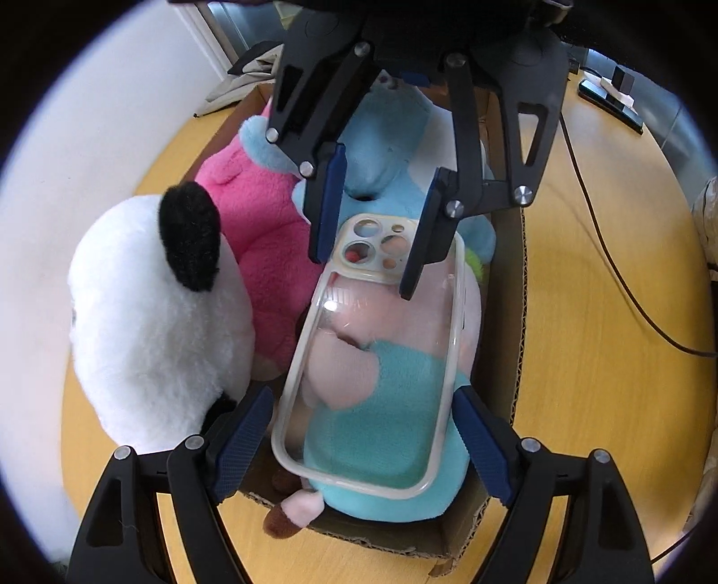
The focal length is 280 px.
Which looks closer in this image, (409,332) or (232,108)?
(409,332)

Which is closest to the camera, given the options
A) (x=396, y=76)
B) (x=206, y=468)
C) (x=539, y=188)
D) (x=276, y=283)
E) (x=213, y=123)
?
(x=206, y=468)

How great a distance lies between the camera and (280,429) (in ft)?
0.409

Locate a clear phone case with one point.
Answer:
(372,359)

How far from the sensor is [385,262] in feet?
0.509

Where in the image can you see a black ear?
(190, 238)

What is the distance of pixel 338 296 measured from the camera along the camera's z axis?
154 millimetres

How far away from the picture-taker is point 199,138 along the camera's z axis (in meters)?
0.461

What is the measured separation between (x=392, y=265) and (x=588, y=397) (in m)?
0.217

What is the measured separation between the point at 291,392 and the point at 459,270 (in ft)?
0.366

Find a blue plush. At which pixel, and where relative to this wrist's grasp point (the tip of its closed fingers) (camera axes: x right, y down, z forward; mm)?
(385, 148), offset (16, -134, 19)

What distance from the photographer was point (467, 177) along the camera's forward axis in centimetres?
8.9

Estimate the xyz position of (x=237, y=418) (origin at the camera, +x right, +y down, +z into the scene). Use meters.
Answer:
(-0.043, 0.039, 0.084)

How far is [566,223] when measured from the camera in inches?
9.12

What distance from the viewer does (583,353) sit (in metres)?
0.189

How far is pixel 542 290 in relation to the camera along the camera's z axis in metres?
0.217

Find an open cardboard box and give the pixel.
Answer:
[507,314]

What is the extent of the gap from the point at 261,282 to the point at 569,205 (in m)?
0.342

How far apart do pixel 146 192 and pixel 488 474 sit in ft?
2.345

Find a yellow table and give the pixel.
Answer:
[606, 359]

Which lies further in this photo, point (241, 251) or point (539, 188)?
point (539, 188)

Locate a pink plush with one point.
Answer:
(264, 215)

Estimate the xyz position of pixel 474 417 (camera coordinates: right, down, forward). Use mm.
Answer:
(41, 39, 88)
